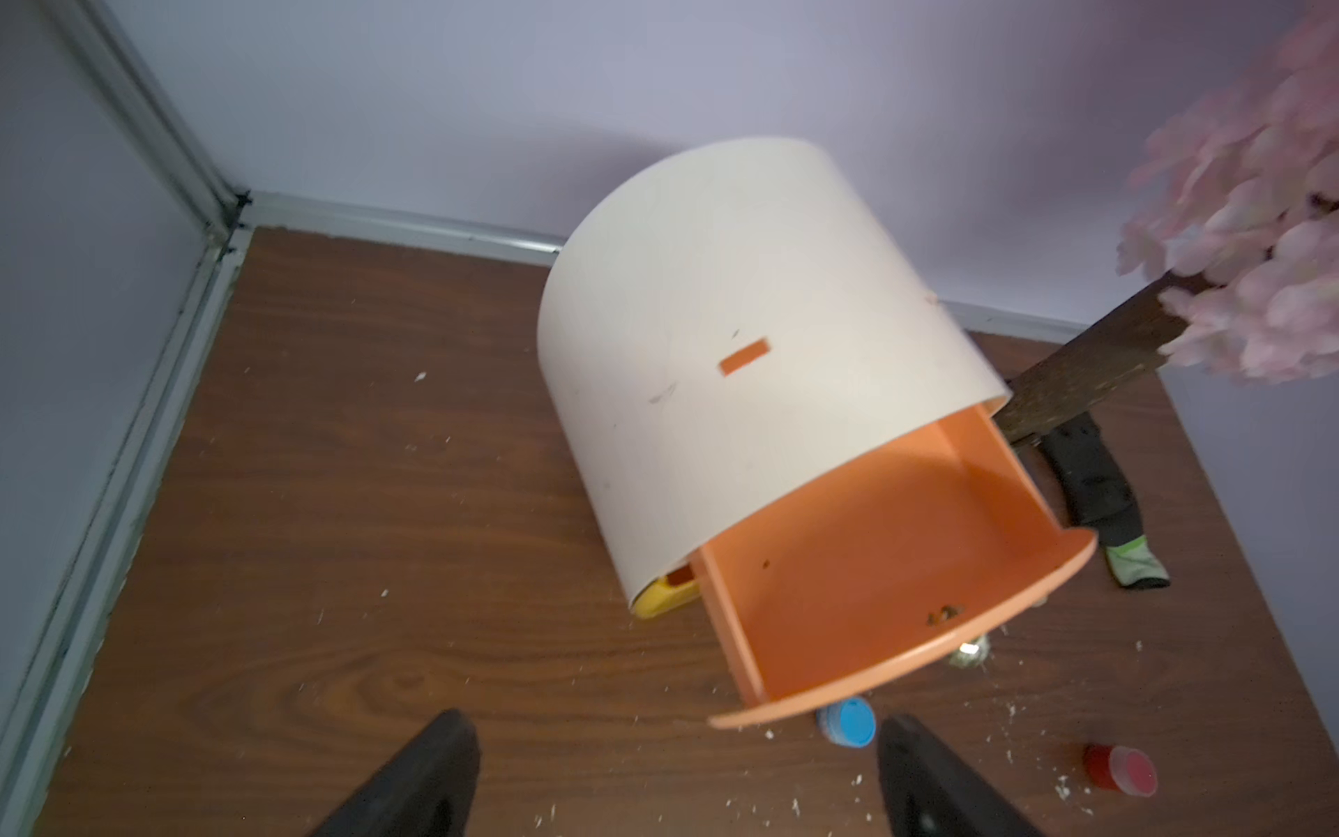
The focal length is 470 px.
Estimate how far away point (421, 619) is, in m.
0.349
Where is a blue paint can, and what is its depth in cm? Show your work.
Location: (848, 725)
Endpoints: (824, 734), (874, 716)
Span in pixels = √((874 − 824)² + (734 − 716)²) = 53 px
Actual span ≈ 4.1 cm
Depth = focal length × actual span / span in pixels = 470 × 4.1 / 53 = 36.4 cm
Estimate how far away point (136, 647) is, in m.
0.307
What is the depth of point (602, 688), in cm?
36.0
